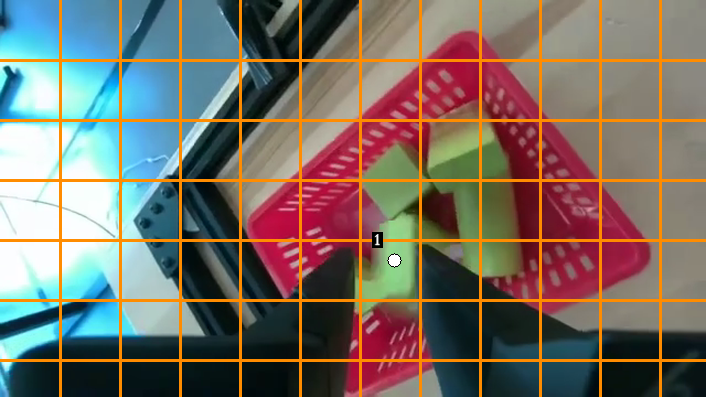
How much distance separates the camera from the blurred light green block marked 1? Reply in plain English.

The camera is 18.1 centimetres from the blurred light green block marked 1.

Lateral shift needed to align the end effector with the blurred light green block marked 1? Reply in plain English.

Close to 0.9 centimetres right.

